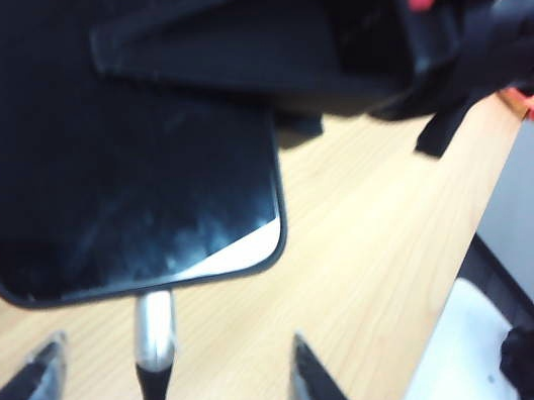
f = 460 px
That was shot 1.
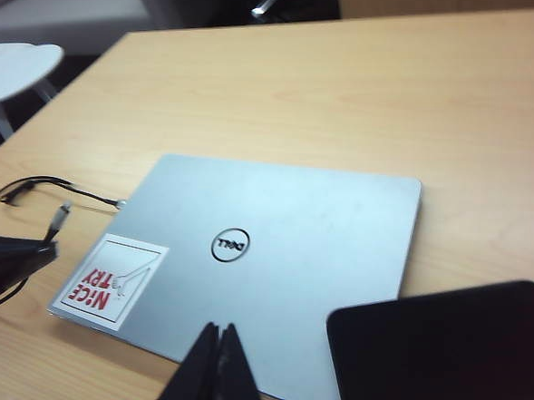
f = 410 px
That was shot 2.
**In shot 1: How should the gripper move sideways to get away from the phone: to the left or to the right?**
right

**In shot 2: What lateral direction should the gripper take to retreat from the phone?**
left

